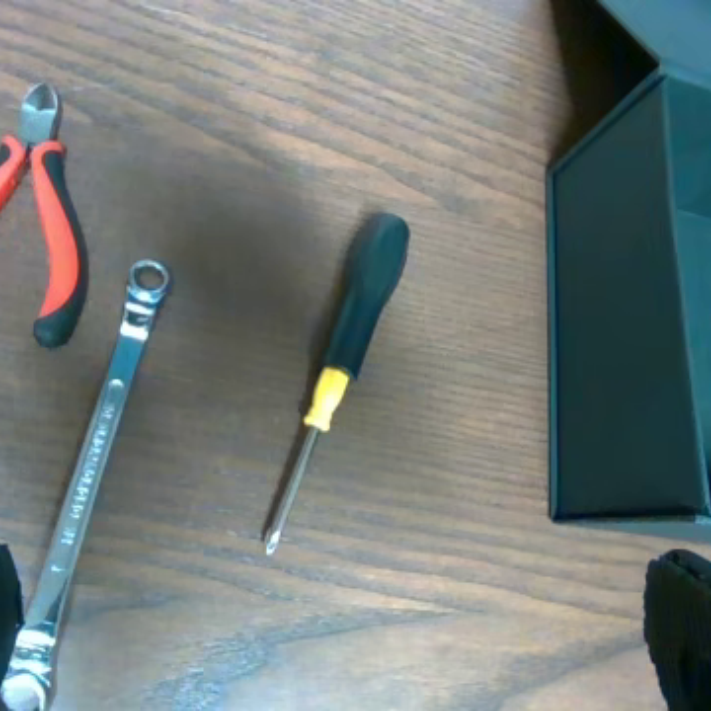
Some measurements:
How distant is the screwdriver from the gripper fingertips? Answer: The fingertips are 19.5 cm from the screwdriver.
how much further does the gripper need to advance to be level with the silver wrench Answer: Something like 6.8 cm.
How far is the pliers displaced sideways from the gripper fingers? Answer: 11.9 cm left or so.
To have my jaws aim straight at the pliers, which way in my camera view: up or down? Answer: Up.
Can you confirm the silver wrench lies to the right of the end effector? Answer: no
